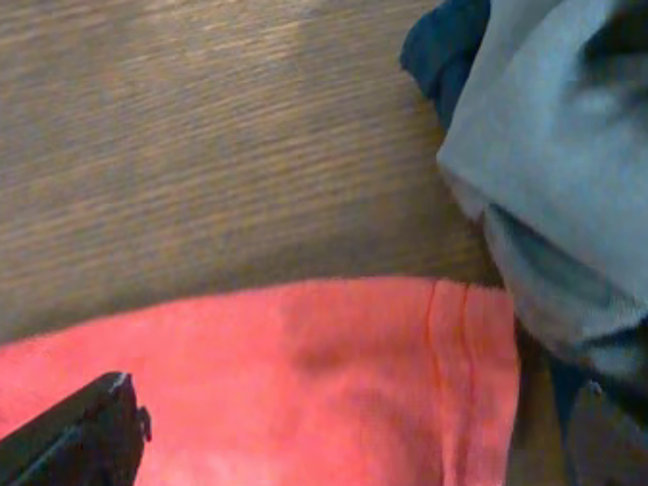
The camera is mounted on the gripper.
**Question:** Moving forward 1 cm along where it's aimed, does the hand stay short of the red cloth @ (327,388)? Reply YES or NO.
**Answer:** YES

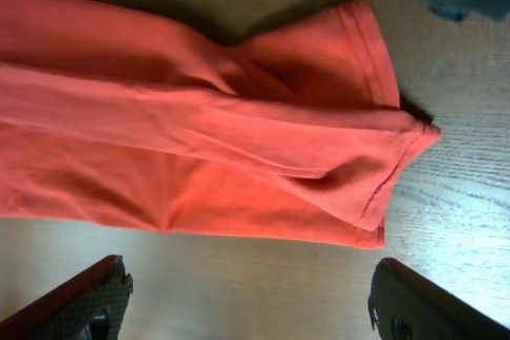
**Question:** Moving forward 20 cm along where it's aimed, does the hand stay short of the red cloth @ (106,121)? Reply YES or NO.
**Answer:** NO

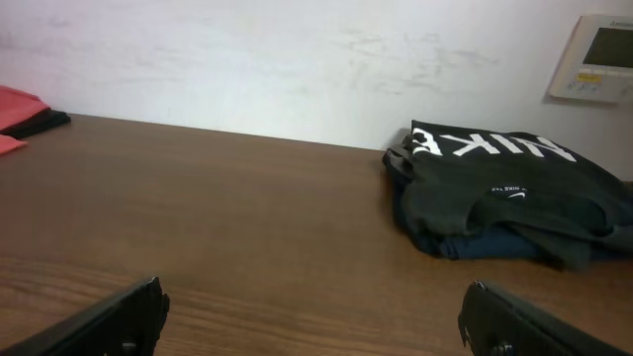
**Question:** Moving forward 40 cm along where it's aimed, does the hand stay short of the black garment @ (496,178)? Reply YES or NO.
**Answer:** NO

